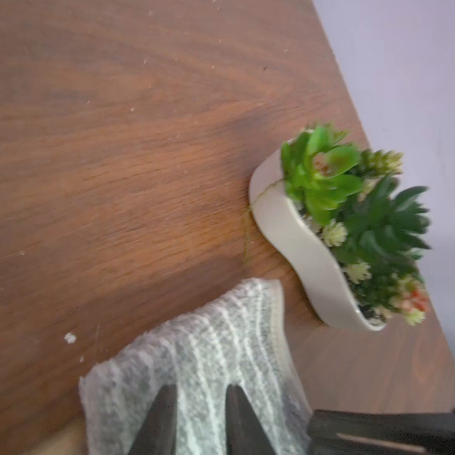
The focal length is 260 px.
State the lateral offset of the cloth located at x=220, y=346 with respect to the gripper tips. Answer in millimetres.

12 millimetres right

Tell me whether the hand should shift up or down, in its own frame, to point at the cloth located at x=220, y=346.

Down

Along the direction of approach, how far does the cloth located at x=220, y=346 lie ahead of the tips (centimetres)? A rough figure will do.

Approximately 4 centimetres

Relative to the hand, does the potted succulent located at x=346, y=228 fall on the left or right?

Right

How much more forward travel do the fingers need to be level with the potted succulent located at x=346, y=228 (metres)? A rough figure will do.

Approximately 0.10 metres

